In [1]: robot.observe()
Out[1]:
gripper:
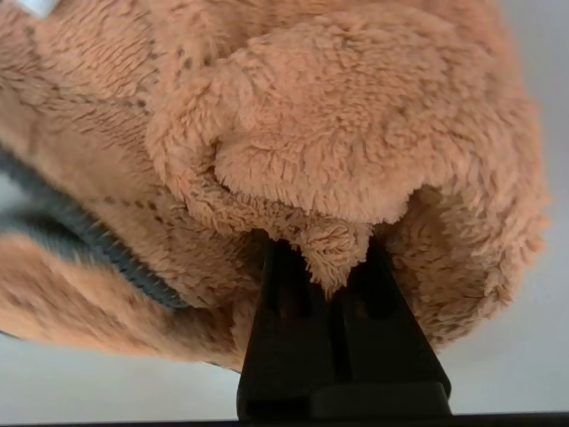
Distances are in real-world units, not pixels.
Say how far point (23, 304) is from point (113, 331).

38 mm.

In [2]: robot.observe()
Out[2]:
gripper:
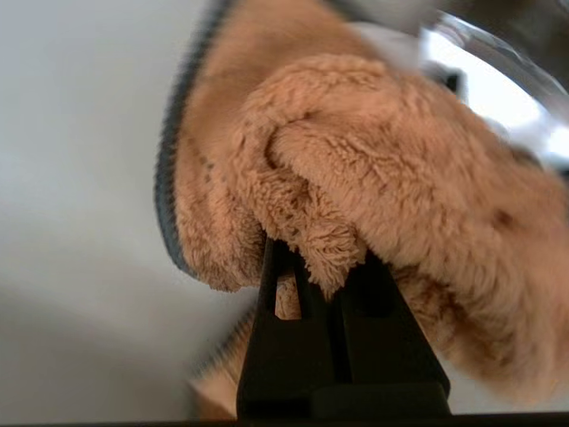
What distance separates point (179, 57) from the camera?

126 mm.

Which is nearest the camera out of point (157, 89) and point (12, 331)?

Point (157, 89).

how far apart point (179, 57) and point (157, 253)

71 mm.

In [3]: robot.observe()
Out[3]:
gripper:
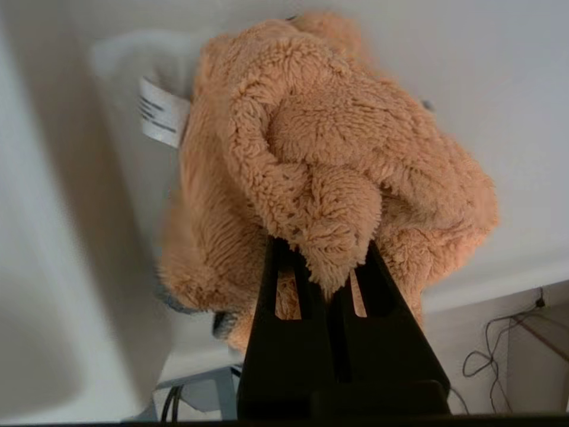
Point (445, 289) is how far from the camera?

235 mm.

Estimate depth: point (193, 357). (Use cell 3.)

233 mm.

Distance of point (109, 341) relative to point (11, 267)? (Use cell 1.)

50 mm.

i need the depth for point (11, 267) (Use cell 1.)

156 mm.

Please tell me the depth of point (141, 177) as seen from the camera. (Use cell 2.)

138 mm.

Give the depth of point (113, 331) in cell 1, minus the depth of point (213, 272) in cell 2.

23 mm.

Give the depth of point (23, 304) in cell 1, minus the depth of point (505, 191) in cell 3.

-66 mm.

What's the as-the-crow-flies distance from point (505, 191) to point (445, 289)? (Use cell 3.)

69 mm.

